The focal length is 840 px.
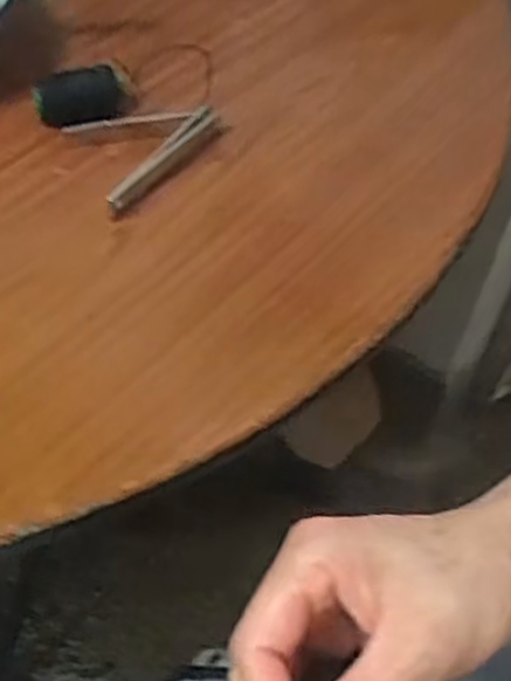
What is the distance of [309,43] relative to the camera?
0.57 m

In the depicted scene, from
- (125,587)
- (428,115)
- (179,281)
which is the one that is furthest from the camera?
(125,587)

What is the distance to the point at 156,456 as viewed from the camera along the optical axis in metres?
0.37

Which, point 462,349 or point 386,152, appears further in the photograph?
point 462,349

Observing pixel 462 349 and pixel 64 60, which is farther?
pixel 462 349

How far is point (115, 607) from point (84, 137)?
755mm

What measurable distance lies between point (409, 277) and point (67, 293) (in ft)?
0.59

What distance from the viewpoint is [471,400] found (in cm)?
122.0

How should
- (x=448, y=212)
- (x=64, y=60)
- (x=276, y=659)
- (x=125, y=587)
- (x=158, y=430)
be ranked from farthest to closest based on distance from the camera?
1. (x=125, y=587)
2. (x=64, y=60)
3. (x=448, y=212)
4. (x=158, y=430)
5. (x=276, y=659)

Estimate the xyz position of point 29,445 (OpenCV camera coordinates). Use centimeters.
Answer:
(-10.3, 4.8, 37.4)

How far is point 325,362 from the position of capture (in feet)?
1.35

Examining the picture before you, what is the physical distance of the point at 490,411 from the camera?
1.26 metres

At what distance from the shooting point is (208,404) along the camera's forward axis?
392mm

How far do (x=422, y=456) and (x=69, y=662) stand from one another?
0.58 metres

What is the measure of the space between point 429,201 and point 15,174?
0.789 ft

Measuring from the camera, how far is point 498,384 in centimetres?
121.9

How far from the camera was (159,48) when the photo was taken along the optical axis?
23.20 inches

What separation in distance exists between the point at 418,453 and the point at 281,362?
90.4 cm

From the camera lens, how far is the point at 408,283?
17.67 inches

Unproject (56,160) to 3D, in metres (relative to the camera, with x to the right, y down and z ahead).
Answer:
(-0.119, -0.107, 0.498)

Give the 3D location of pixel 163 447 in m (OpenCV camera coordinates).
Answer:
(-0.042, 0.048, 0.376)

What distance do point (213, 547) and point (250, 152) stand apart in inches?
29.42
